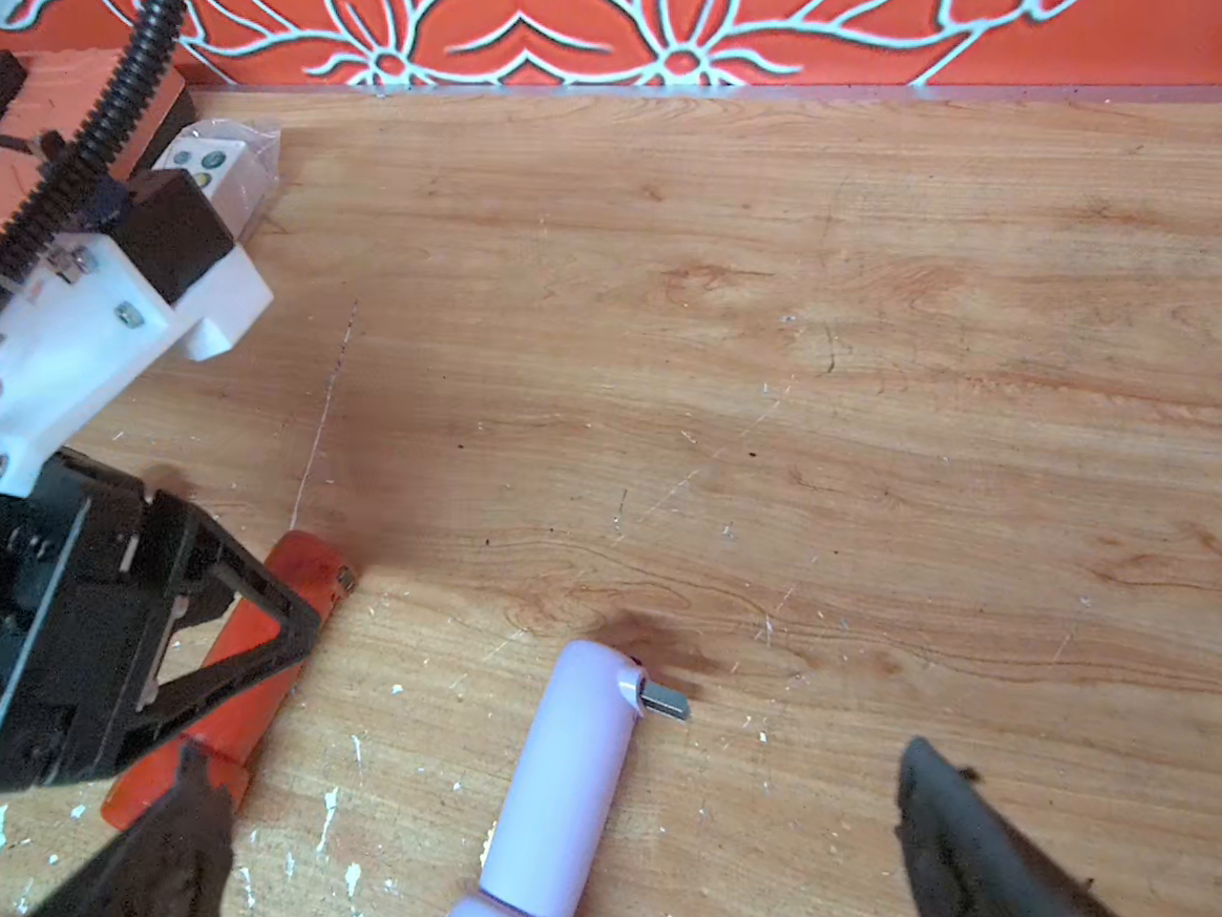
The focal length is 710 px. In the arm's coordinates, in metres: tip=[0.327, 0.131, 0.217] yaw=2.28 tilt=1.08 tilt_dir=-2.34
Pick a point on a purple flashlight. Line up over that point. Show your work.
Purple flashlight: pixel (561, 795)
Going straight down, the gripper lands at: (650, 893)
Error right in the image: about -0.028 m
Error up in the image: about 0.026 m
Image right, in the arm's axes = (cos(yaw), sin(yaw)) = (cos(2.28), sin(2.28)) = (-0.651, 0.759)
Image up, in the arm's axes = (-sin(yaw), cos(yaw)) = (-0.759, -0.651)
Move = error right * image right + error up * image up = -0.028 * (-0.651, 0.759) + 0.026 * (-0.759, -0.651) = (-0.002, -0.038) m
Target = tip + move = (0.327, 0.131) + (-0.002, -0.038) = (0.325, 0.093) m
Length of the move = sqrt((-0.002)^2 + (-0.038)^2) = 0.038 m
Lined up already (within 0.02 m)? 0.038 >= 0.02, so no
